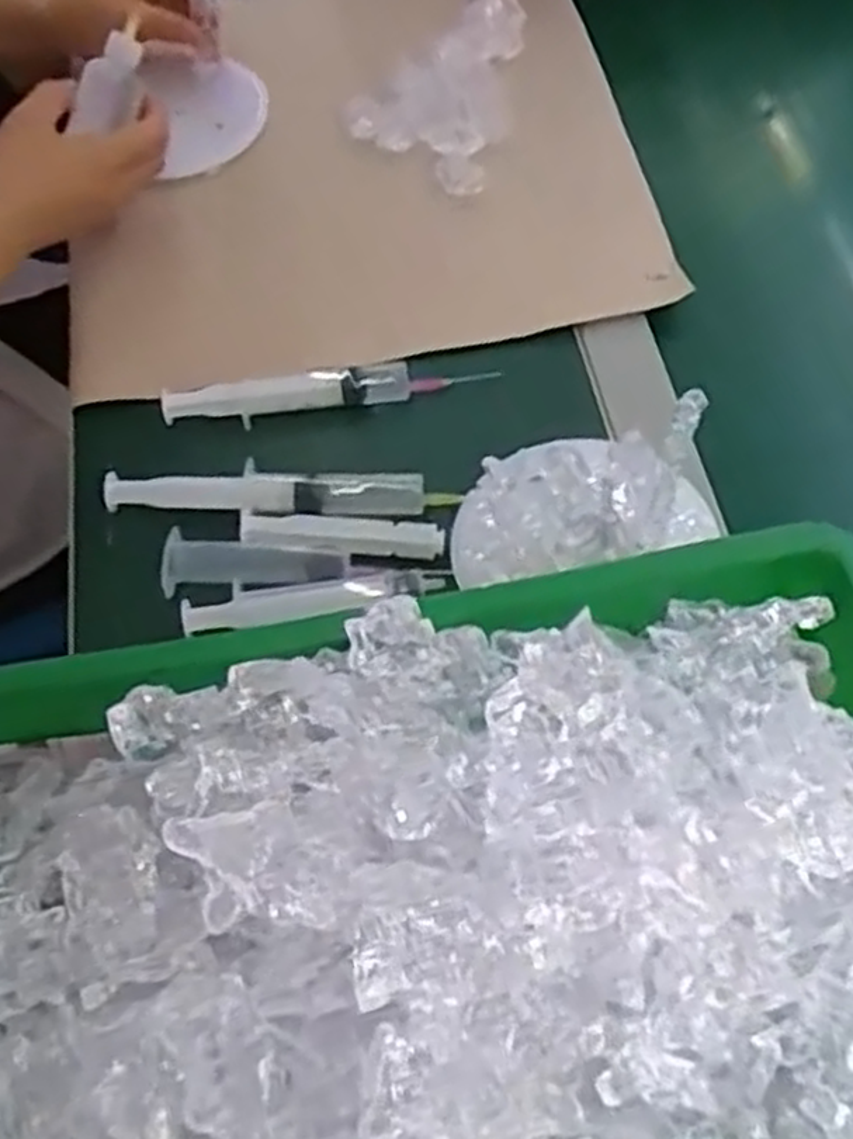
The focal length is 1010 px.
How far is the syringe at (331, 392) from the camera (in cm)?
57.9
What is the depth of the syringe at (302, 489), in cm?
54.3
